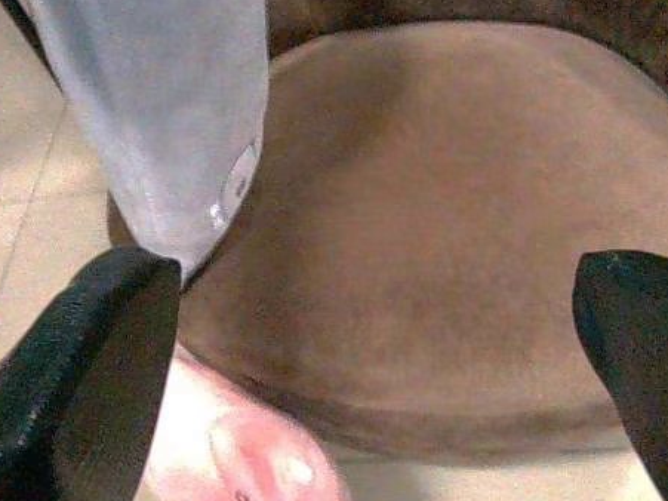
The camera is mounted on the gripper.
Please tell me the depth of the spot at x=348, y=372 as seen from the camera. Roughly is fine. Approximately 50 cm
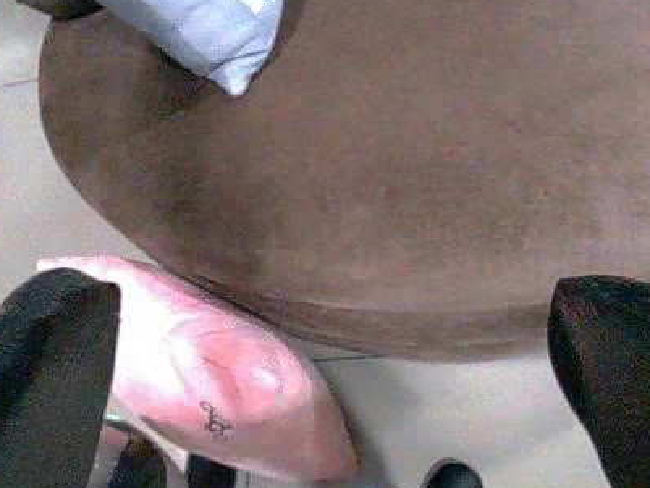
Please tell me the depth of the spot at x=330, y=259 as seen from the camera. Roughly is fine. Approximately 47 cm
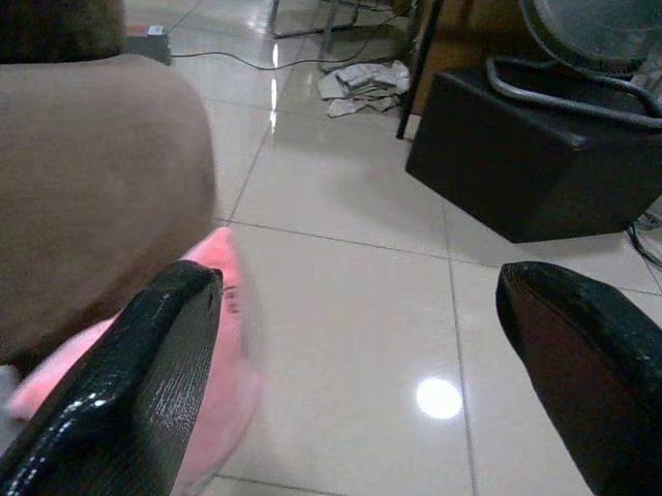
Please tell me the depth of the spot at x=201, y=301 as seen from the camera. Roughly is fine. Approximately 8 cm
